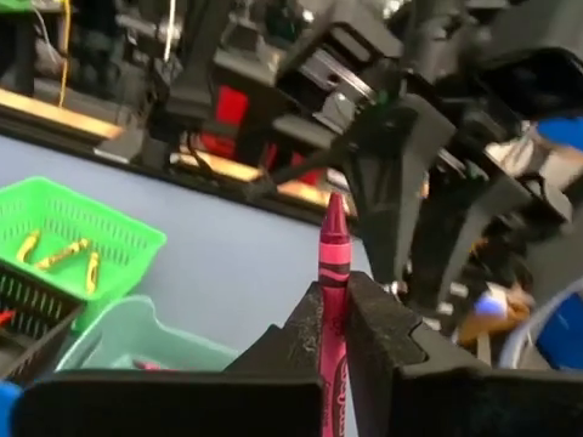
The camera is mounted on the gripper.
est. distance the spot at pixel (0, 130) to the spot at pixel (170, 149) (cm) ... 23.0
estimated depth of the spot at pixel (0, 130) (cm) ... 52.8
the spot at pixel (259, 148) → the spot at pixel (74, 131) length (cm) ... 44.8
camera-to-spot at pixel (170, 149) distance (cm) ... 57.7
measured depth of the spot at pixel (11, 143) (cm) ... 52.0
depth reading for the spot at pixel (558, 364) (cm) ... 211.2
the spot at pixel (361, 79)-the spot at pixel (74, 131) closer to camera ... spot at pixel (361, 79)
